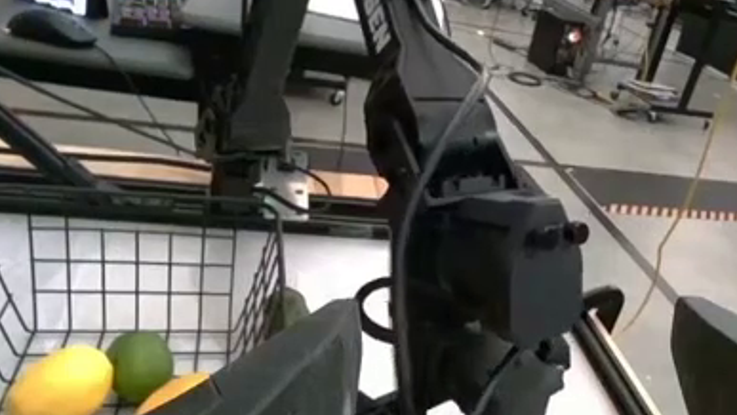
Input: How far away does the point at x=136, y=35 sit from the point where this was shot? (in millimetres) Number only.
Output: 1082
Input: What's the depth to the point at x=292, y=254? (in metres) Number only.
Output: 0.710
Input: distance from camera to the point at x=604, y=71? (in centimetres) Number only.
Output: 503.0
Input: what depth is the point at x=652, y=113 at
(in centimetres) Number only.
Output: 446.9
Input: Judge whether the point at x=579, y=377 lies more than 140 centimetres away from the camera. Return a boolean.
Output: False
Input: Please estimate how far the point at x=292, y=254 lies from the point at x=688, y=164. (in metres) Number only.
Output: 3.641
